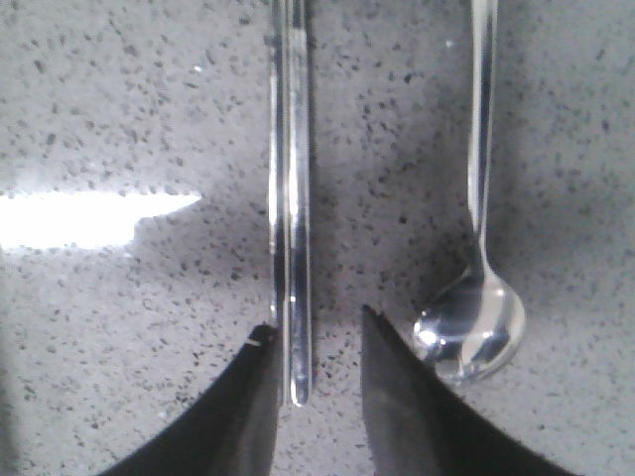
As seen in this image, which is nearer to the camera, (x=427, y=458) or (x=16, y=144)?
(x=427, y=458)

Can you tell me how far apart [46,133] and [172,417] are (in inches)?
3.77

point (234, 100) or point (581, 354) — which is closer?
point (234, 100)

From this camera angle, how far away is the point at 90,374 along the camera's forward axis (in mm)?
155

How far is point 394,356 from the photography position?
0.094 m

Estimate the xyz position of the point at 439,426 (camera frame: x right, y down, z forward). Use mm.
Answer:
(18, 29, 72)

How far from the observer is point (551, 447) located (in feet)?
0.579

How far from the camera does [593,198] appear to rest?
153 millimetres

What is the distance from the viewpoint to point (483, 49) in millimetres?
139

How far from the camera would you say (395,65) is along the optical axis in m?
0.138

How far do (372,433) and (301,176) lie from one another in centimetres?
7.3

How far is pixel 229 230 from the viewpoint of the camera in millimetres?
147

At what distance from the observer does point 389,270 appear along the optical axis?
0.505 feet

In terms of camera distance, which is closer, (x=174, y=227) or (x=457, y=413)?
(x=457, y=413)

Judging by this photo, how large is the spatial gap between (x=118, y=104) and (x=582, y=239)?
0.146m

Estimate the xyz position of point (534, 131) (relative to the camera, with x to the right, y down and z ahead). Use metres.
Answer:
(0.065, -0.028, 0.146)

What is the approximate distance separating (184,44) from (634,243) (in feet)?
0.494

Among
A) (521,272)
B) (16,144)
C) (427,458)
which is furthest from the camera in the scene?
(521,272)

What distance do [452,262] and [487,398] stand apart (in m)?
0.052

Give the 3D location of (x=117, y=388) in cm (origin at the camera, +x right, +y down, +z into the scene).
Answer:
(-6.3, 5.2, 15.7)

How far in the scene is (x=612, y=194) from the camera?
0.504 feet

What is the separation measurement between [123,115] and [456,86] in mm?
94

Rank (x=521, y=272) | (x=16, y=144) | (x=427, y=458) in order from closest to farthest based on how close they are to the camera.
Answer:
(x=427, y=458) → (x=16, y=144) → (x=521, y=272)
